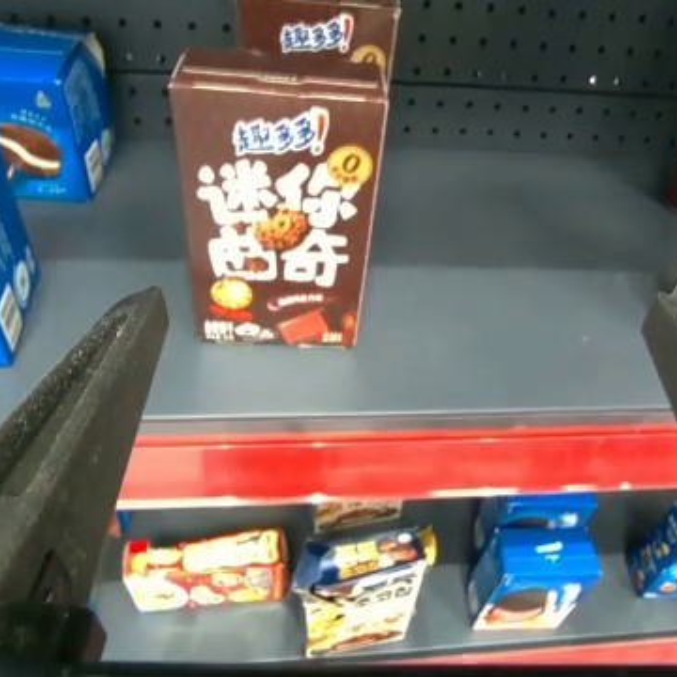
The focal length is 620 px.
### From end to end, how long is the brown box near (279, 115)?
1. 20 millimetres 2. 77 millimetres 3. 39 millimetres 4. 150 millimetres
4.

### Estimate the brown box near (279, 115)'s real width, not how big it looks in the image.
1. 88 millimetres 2. 62 millimetres 3. 123 millimetres 4. 172 millimetres
1.

### How far does the brown box near (279, 115) lie from the point of view of this shot?
1. 258 millimetres 2. 120 millimetres
1.

